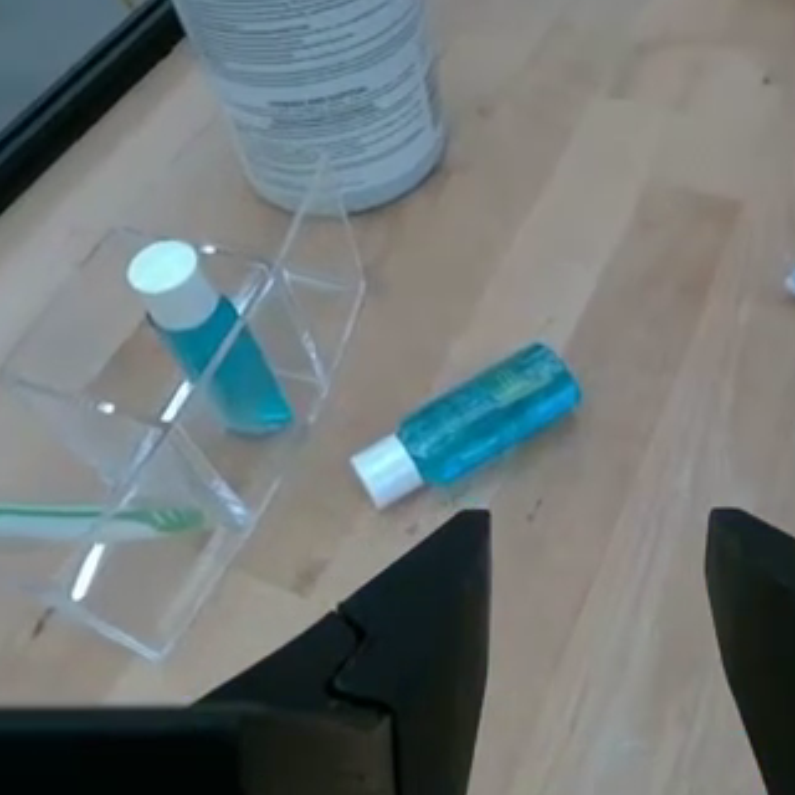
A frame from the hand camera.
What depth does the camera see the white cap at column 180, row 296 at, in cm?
The z-distance from the camera to the white cap at column 180, row 296 is 24.9 centimeters.
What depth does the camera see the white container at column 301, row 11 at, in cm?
The z-distance from the camera to the white container at column 301, row 11 is 30.2 centimeters.
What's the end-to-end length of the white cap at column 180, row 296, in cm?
The estimate for the length of the white cap at column 180, row 296 is 3.0 centimeters.
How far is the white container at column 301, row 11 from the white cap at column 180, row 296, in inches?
The 3D distance between the white container at column 301, row 11 and the white cap at column 180, row 296 comes to 5.0 inches.
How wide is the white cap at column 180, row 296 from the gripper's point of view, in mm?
The span of the white cap at column 180, row 296 from edge to edge is 20 millimeters.
